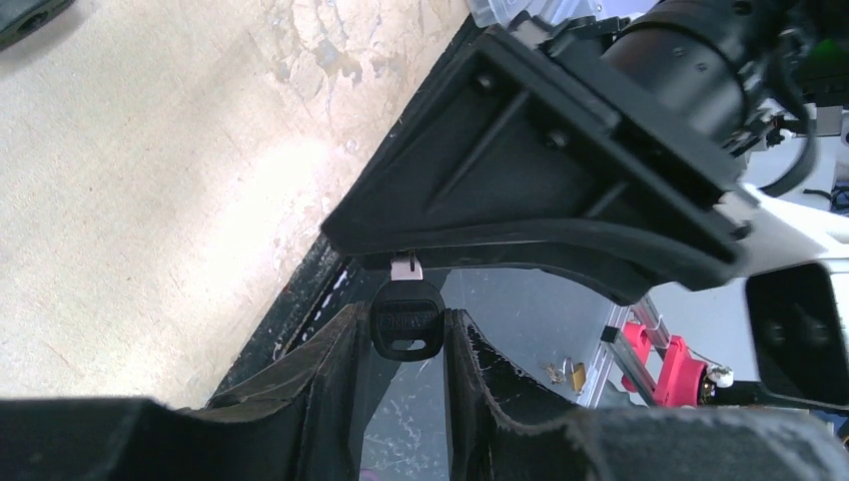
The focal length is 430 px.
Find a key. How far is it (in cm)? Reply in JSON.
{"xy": [407, 305], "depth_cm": 13.7}
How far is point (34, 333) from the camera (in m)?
0.245
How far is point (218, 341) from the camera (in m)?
0.317
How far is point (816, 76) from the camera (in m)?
0.185
